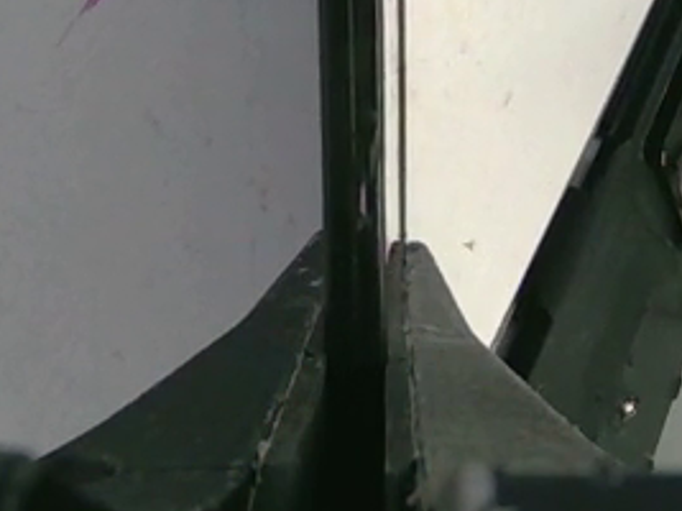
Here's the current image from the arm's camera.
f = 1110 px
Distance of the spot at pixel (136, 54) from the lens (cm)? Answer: 23.4 cm.
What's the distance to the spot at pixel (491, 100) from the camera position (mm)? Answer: 354 mm.
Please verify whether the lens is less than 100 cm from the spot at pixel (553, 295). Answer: Yes.
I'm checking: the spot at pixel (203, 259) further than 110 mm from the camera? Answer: Yes.
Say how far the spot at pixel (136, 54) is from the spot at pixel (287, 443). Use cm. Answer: 16.5 cm.
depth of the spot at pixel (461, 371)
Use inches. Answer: 3.8 in.
